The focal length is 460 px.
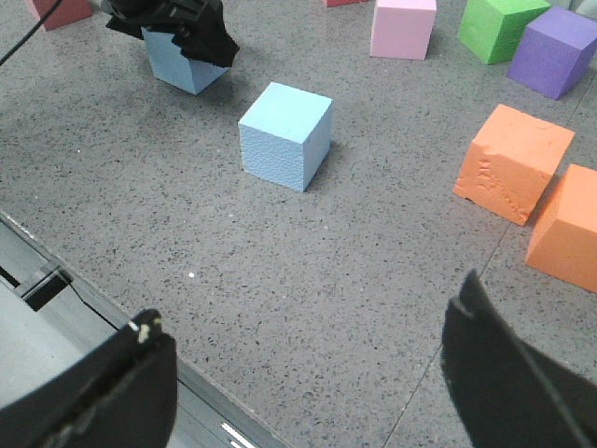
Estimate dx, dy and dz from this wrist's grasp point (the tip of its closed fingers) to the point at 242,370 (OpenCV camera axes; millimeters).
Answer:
(-38, 72, 189)

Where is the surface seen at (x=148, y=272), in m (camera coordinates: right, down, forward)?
(-0.113, 0.045, 0.354)

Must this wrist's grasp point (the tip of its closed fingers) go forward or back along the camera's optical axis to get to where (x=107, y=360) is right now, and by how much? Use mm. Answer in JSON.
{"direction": "back", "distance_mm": 29}

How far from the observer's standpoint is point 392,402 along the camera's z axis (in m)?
0.293

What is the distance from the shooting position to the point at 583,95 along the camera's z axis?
492 mm

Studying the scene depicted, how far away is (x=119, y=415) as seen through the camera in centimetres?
8.7

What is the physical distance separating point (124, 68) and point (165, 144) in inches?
5.51

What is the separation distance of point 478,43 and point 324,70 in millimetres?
179

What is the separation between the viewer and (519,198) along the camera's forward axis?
0.364 m

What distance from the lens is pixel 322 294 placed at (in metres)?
0.341

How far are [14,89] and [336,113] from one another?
1.130 ft

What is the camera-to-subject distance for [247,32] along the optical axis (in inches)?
22.36

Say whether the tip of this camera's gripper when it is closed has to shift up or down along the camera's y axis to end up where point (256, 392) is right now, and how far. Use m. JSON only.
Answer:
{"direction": "down", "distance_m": 0.083}

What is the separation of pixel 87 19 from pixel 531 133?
20.95 inches

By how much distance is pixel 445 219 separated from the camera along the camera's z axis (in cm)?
38.5

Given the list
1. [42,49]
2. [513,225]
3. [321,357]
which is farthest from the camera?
[42,49]

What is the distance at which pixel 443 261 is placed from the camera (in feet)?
1.178

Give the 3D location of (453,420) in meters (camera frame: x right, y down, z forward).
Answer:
(0.098, 0.128, 0.287)

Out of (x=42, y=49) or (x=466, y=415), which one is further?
(x=42, y=49)

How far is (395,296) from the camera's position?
0.341 meters

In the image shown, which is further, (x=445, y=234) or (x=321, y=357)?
(x=445, y=234)

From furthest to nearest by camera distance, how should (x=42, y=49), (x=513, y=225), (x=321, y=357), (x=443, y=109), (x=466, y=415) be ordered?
(x=42, y=49), (x=443, y=109), (x=513, y=225), (x=321, y=357), (x=466, y=415)

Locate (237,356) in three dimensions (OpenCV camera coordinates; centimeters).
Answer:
(-3.9, 9.7, 31.2)

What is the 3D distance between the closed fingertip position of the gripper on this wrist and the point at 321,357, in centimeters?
20.6

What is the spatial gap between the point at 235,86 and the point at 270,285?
0.823 feet

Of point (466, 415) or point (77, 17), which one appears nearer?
point (466, 415)

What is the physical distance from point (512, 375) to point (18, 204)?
0.417 metres
